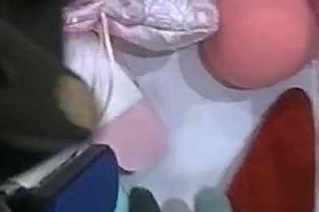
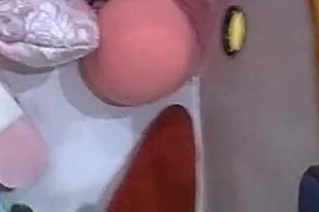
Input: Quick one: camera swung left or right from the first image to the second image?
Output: Right.
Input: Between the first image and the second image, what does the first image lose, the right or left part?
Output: Right.
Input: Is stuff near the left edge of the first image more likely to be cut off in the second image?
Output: Yes.
